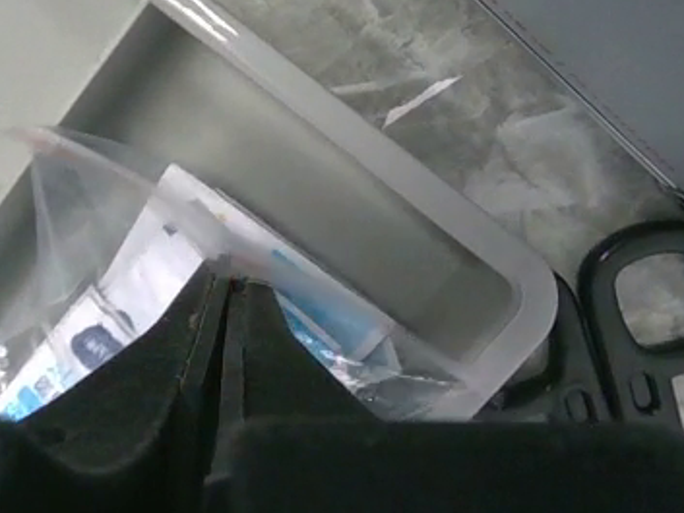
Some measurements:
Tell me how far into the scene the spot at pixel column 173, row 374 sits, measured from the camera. ~9.3 cm.
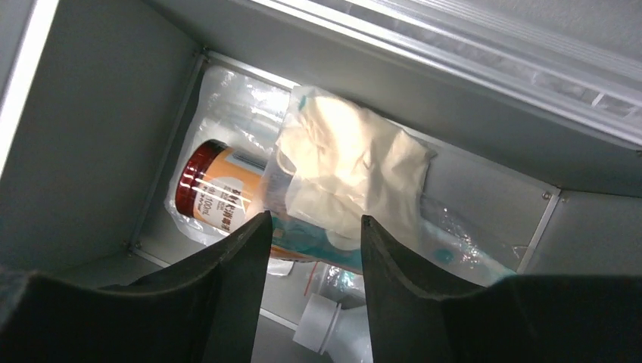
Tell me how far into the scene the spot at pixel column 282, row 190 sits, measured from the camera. ~15.8 cm.
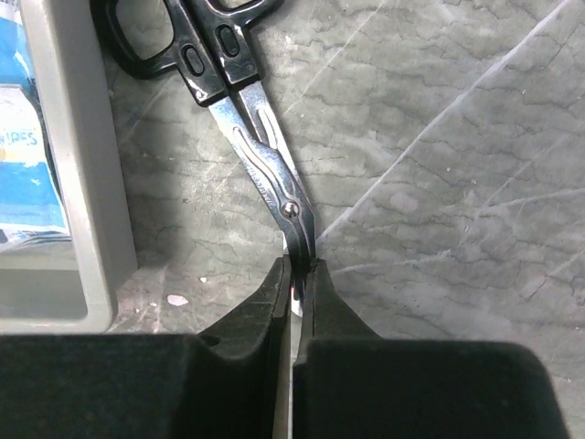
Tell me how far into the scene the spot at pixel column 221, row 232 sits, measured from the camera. ~15.3 cm.
